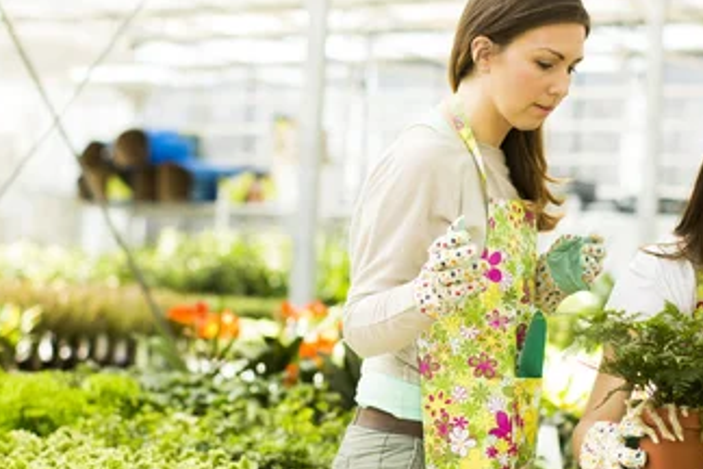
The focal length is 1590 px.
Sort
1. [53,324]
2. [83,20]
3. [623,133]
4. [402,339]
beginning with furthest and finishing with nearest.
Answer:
[623,133], [83,20], [53,324], [402,339]

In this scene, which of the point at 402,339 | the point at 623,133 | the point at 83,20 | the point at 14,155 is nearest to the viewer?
the point at 402,339

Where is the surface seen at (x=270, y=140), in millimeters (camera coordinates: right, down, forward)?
(-927, -1075, 18127)

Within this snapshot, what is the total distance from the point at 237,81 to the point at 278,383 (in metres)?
13.5

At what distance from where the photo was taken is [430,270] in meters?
2.09

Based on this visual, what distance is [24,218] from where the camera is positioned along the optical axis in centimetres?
1045

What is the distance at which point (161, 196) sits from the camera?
11.6 m

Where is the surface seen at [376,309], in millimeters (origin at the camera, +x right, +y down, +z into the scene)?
(35, 106, 2236)

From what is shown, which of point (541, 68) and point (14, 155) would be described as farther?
point (14, 155)

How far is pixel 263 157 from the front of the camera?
1850 cm

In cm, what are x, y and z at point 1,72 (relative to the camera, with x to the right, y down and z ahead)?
(-166, -76, 754)

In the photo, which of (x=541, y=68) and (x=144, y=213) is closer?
(x=541, y=68)

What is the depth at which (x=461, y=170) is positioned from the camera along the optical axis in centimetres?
237

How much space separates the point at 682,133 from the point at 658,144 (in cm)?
793

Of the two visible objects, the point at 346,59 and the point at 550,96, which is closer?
the point at 550,96

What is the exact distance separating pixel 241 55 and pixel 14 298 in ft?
34.7

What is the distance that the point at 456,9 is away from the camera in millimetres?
13478

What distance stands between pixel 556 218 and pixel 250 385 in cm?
274

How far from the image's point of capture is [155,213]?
12007 mm

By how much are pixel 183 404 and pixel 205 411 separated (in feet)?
0.25

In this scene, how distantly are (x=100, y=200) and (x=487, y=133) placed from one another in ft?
12.9

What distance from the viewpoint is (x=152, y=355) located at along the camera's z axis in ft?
21.7

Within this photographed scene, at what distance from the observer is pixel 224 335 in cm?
598
